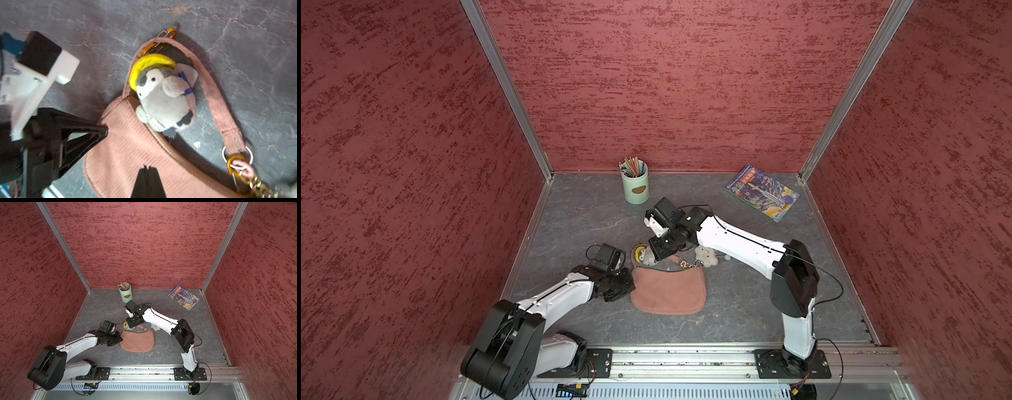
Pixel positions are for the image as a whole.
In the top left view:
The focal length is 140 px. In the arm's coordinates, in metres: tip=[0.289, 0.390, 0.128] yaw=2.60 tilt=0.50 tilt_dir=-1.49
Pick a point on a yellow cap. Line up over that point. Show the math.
Yellow cap: at (152, 60)
Where the gripper would land: (172, 127)
Gap right in the picture ≈ -0.016 m
Gap up in the picture ≈ 0.080 m
Picture right, in the arm's axes = (cos(yaw), sin(yaw)) = (cos(2.60), sin(2.60)) = (-0.857, 0.516)
Picture up, in the arm's axes = (-sin(yaw), cos(yaw)) = (-0.516, -0.857)
Move = gap right × picture right + gap up × picture up = -0.016 × (-0.857, 0.516) + 0.080 × (-0.516, -0.857) = (-0.028, -0.077) m
New position = tip + move = (0.289, 0.390) + (-0.028, -0.077) = (0.261, 0.313) m
Length of the move = √((-0.028)² + (-0.077)²) = 0.082 m
Lined up before the move (within 0.02 m)? 0.082 ≥ 0.02, so no
